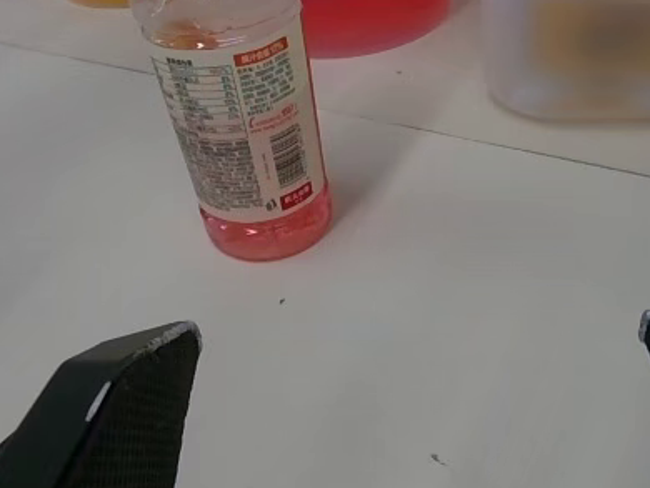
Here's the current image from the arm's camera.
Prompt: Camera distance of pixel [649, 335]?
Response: About 9.9 centimetres.

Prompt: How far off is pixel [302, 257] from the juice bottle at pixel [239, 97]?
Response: About 8.2 centimetres.

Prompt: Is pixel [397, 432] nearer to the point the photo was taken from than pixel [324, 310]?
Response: Yes.

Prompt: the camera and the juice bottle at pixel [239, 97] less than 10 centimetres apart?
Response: No.

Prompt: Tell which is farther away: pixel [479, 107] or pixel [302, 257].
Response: Pixel [479, 107].

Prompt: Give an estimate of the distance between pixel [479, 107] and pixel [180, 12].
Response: About 20.2 centimetres.

